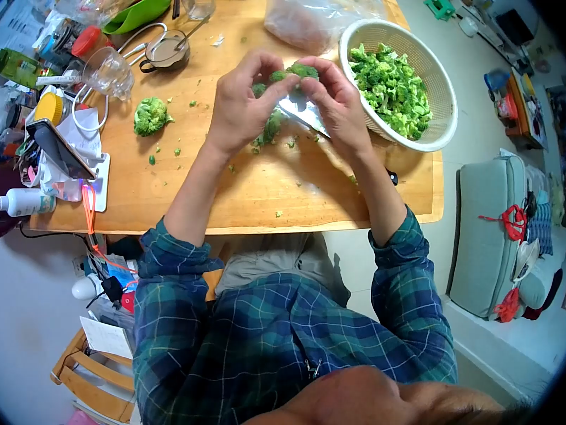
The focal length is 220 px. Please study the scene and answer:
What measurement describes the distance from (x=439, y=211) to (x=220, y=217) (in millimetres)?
444

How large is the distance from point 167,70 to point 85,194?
0.282 m

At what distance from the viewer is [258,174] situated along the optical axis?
338mm

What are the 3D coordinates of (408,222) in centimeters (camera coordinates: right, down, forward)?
(19.6, 1.6, 29.9)

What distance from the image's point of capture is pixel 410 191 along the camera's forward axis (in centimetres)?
36.9

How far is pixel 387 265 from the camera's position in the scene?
32.4 cm

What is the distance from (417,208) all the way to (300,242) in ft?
0.930

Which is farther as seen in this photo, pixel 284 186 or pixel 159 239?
pixel 284 186

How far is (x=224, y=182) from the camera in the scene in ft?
1.087

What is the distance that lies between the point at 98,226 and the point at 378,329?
0.516 metres

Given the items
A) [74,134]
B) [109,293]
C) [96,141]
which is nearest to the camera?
[74,134]

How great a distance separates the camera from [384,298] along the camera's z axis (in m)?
0.326

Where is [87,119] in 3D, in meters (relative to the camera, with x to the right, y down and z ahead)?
(-0.346, -0.167, 0.244)

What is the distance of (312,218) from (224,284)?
0.297 metres

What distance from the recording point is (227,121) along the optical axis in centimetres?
19.6

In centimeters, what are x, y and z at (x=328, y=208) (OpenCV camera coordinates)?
(7.4, -0.6, 35.2)

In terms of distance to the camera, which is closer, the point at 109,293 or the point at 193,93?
the point at 193,93

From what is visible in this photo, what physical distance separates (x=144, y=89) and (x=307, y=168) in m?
0.333

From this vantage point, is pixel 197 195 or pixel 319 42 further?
pixel 319 42

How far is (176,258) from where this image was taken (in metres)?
0.269

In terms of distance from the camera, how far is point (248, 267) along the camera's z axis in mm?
494

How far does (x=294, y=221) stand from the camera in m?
0.348

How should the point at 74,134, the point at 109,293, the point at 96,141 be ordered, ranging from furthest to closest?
the point at 109,293
the point at 96,141
the point at 74,134
